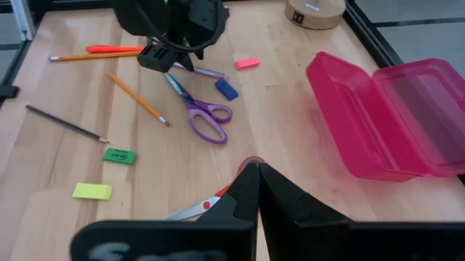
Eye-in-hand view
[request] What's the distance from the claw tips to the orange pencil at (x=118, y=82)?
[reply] 0.410 m
